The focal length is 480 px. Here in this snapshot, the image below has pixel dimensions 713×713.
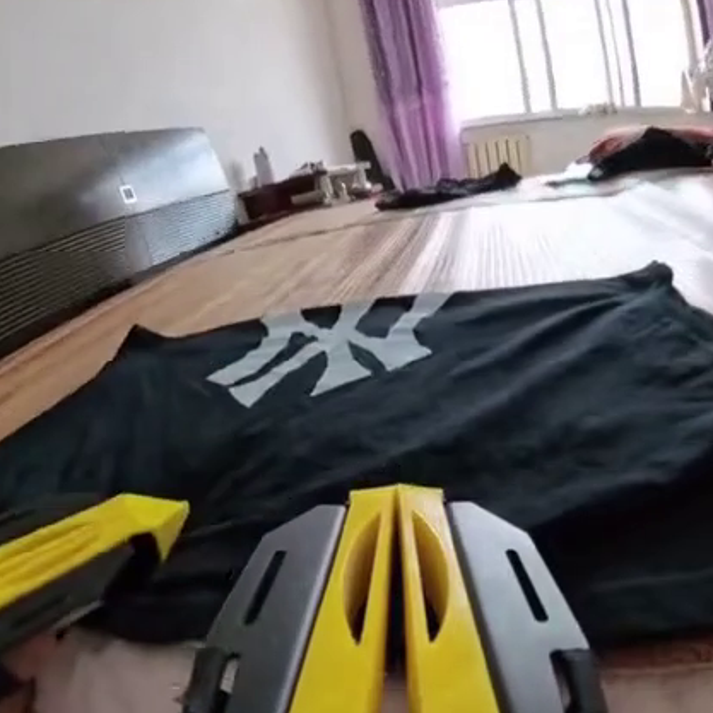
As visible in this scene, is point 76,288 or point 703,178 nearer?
point 703,178

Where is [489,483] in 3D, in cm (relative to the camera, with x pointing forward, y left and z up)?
(23.4, -6.8, -6.4)

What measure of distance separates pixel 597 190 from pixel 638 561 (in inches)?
53.34

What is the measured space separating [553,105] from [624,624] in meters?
5.567

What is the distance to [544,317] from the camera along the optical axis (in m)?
0.426

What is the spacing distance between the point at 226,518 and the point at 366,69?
5510mm

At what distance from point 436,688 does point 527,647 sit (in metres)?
0.017

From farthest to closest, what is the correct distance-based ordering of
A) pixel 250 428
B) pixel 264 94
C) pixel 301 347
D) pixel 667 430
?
pixel 264 94, pixel 301 347, pixel 250 428, pixel 667 430

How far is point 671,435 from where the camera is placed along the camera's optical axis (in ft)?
0.717

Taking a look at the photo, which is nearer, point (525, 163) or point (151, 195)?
point (151, 195)

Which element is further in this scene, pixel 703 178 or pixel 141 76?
pixel 141 76

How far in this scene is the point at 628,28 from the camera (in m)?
3.965

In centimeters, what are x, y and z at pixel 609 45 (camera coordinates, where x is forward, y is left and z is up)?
(412.2, -253.5, 337.5)

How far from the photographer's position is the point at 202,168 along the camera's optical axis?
2697mm

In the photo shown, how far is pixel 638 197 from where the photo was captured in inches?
40.53

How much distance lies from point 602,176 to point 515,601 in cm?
174.1

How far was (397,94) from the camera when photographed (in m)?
4.686

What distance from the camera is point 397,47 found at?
451.0 centimetres

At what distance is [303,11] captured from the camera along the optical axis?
4.197m

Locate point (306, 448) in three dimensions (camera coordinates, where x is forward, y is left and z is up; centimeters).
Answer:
(29.7, 3.1, -5.7)

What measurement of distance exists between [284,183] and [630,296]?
2924 mm

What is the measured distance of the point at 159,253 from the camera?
2268 mm

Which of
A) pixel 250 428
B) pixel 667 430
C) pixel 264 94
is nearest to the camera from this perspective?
pixel 667 430
